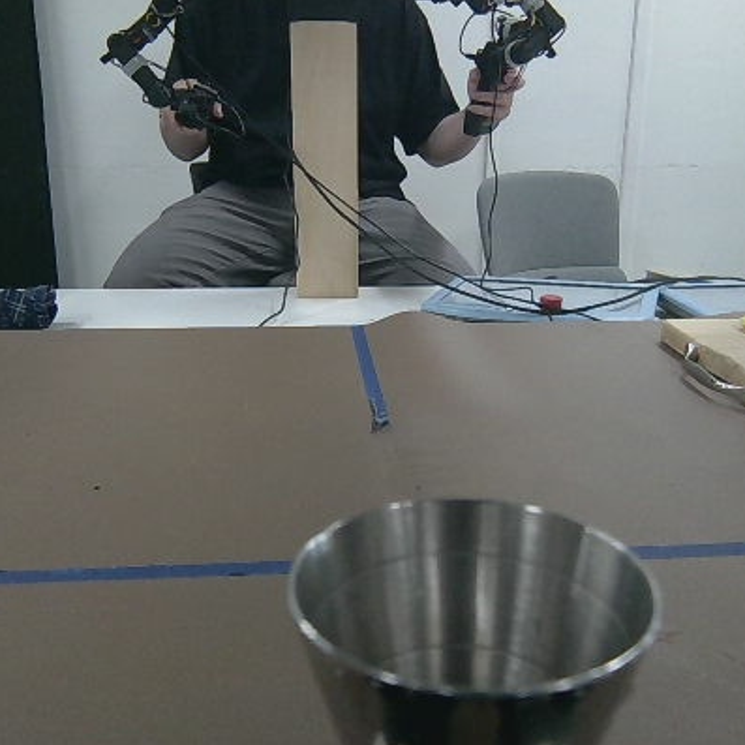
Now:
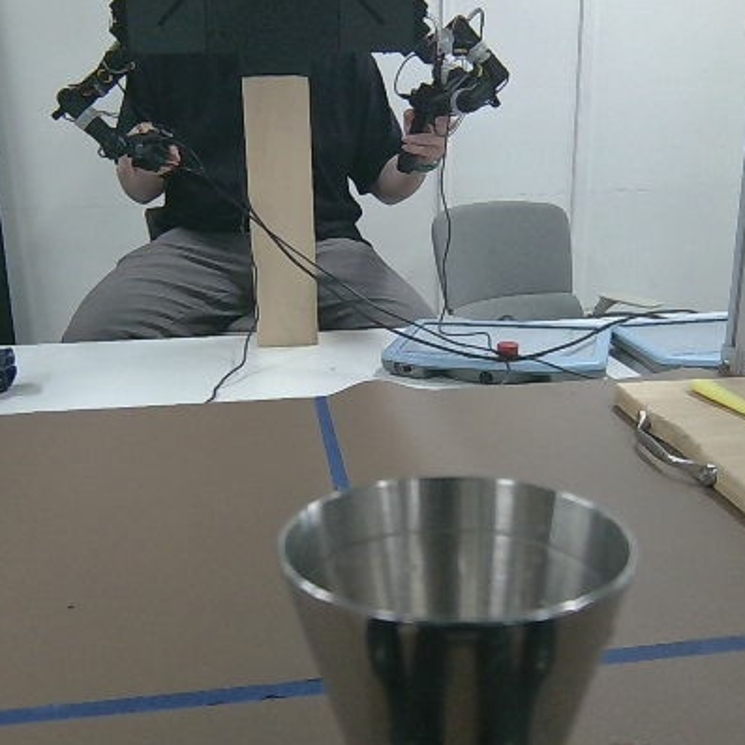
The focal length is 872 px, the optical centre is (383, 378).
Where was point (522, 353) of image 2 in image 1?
[566, 307]
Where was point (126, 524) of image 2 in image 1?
[157, 423]
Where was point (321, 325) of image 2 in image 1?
[362, 281]
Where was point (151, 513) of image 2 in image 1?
[182, 415]
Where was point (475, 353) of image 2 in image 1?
[517, 306]
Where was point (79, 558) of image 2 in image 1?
[108, 449]
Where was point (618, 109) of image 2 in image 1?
[673, 82]
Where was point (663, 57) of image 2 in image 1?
[721, 29]
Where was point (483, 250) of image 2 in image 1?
[528, 220]
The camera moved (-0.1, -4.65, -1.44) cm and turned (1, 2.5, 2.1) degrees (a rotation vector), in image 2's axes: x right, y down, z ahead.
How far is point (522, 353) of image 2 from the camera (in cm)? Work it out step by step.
In image 1: (566, 307)
Lens distortion: small
Without the rotation = (566, 307) rotated by (-1, -2.5, -2.1) degrees = (524, 317)
Parallax in y = 317 − 353 = -36 px
Pixels from centre = 317 − 378 = -61 px
Depth = (focal length × move down − pixels from centre × move ahead) ÷ parallax = (872 × (-4.65) − (-61) × (-1.44)) ÷ (-36) = (-4054.8 − 87.84) ÷ (-36) = -4142.64 ÷ (-36) = 115.1 cm
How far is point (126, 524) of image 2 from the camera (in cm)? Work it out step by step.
In image 1: (157, 423)
Lens distortion: small
Without the rotation = (157, 423) rotated by (-1, -2.5, -2.1) degrees = (118, 448)
Parallax in y = 448 − 524 = -76 px
Pixels from centre = 448 − 378 = 70 px
Depth = (focal length × move down − pixels from centre × move ahead) ÷ parallax = (872 × (-4.65) − 70 × (-1.44)) ÷ (-76) = (-4054.8 − (-100.8)) ÷ (-76) = -3954 ÷ (-76) = 52.0 cm
